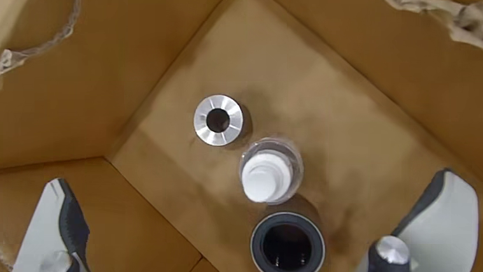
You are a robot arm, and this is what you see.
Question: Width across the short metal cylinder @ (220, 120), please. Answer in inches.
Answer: 1.5 inches

